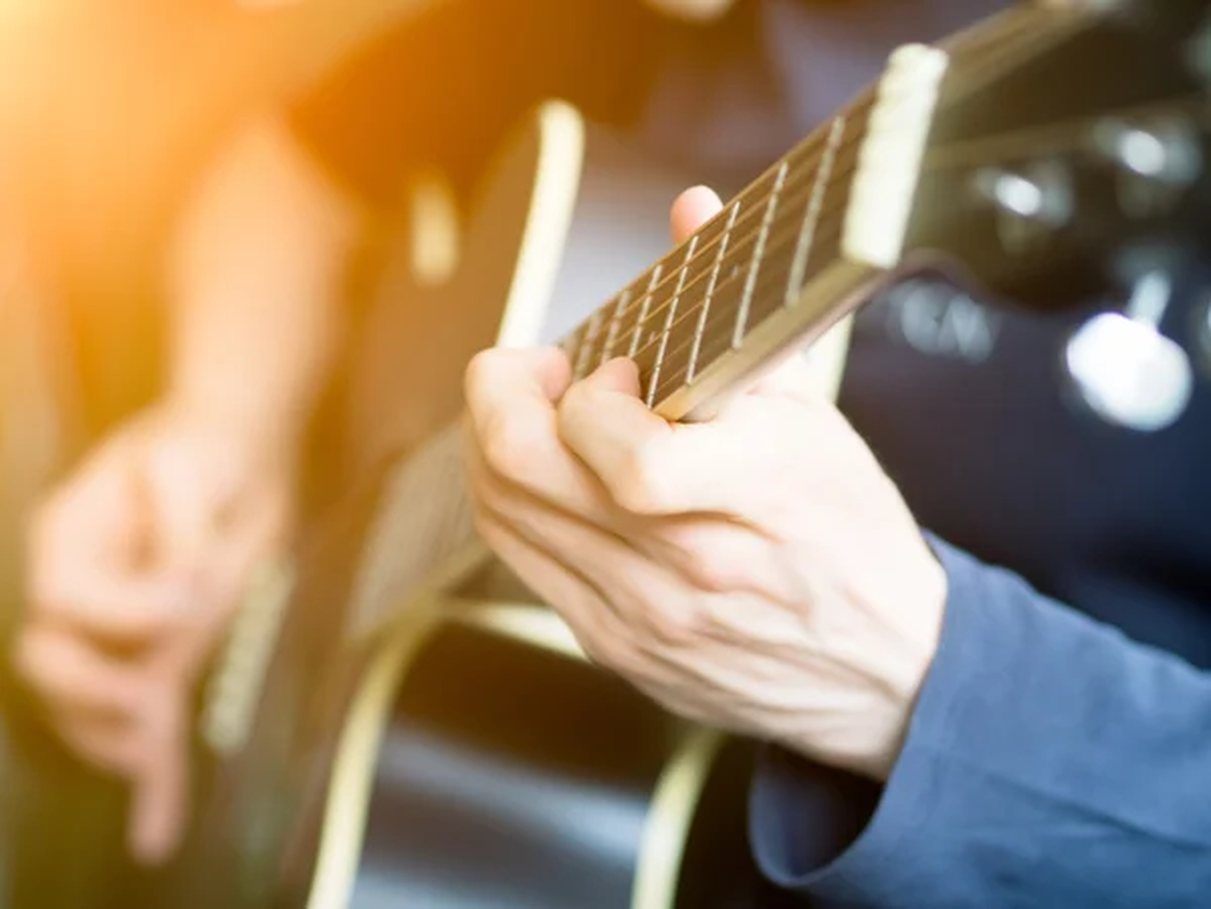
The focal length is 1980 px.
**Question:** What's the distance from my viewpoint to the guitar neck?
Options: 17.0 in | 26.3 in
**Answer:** 17.0 in

